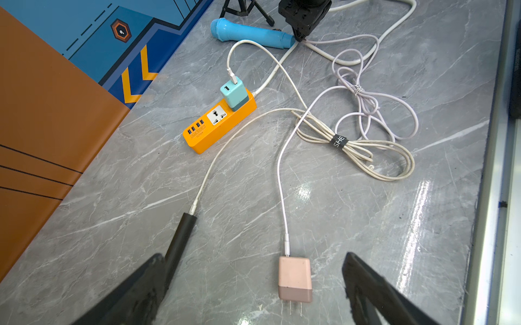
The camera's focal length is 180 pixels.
When rendering a z-buffer whose values increase with distance from the camera, which has the larger value, the pink adapter at <294, 278> or the orange power strip? the orange power strip
If both were the same real size, which would look bigger in the photo: the orange power strip or the pink adapter at <294, 278>? the pink adapter
